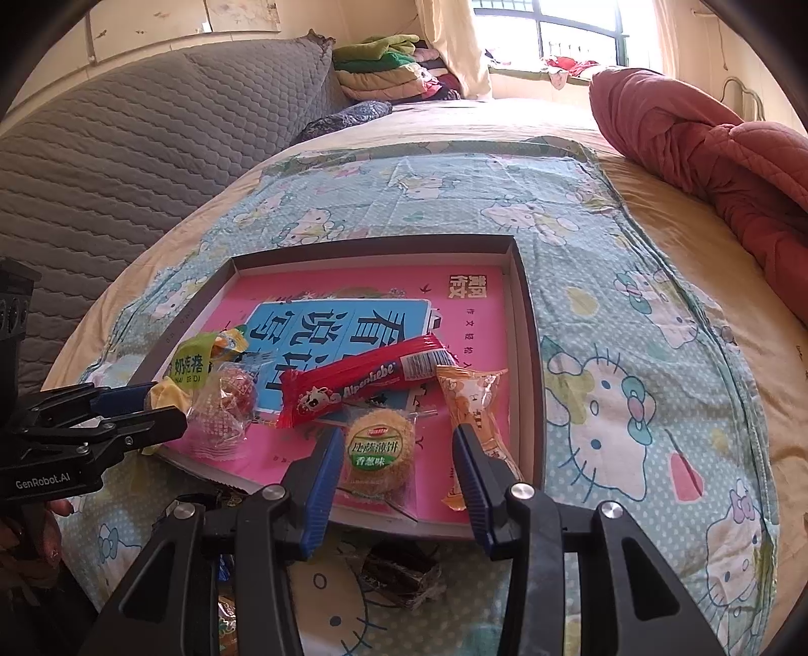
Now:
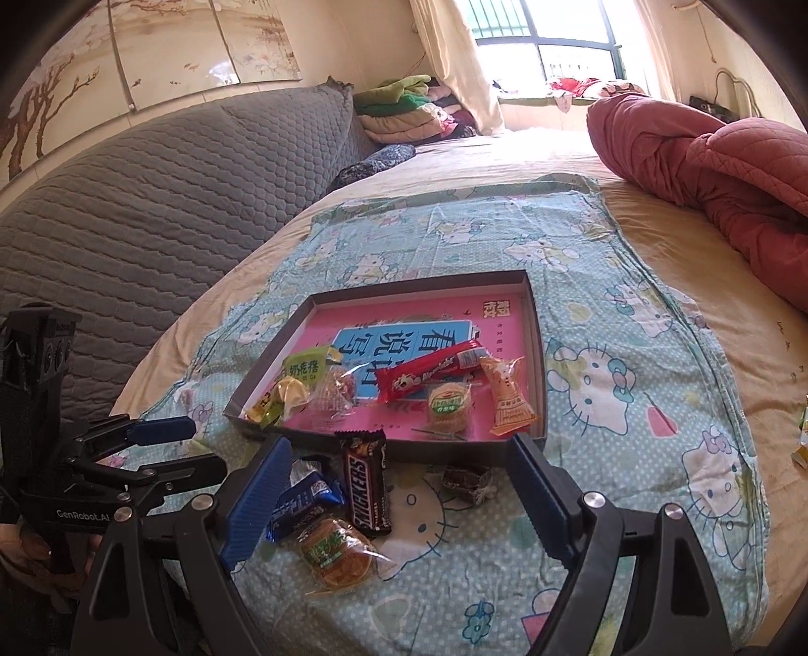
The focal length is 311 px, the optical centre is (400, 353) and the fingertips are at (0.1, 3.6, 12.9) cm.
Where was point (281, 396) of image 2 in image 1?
[152, 405]
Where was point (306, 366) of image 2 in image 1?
[190, 362]
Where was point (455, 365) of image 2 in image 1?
[397, 375]
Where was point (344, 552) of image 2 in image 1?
[227, 647]
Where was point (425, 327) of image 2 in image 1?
[365, 306]
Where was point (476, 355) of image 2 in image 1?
[431, 361]
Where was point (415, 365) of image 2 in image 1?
[336, 371]
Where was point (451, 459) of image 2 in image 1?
[377, 541]
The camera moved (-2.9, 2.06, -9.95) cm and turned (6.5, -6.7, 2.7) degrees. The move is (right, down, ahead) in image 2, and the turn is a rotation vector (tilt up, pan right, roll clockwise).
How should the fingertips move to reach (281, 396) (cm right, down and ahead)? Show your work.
In image 1: (152, 405)
Lens distortion: too large to triangulate
Depth by eye ~ 25.5 cm
Right of the camera ~ -10.4 cm
Down from the camera ~ 3.7 cm
From the fingertips = (right, down, depth) - fingertips = (-10.4, 3.7, 25.5) - (0.1, 3.6, 12.9) = (-10.5, 0.1, 12.6) cm
Would the fingertips close on that exact spot? no
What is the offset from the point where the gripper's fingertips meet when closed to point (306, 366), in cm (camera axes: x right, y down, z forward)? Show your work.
In image 1: (190, 362)
Lens distortion: too large to triangulate
Depth by eye ~ 28.6 cm
Right of the camera ~ -8.9 cm
Down from the camera ~ 1.2 cm
From the fingertips = (right, down, depth) - fingertips = (-8.9, 1.2, 28.6) - (0.1, 3.6, 12.9) = (-9.0, -2.4, 15.7) cm
Would the fingertips close on that exact spot? no
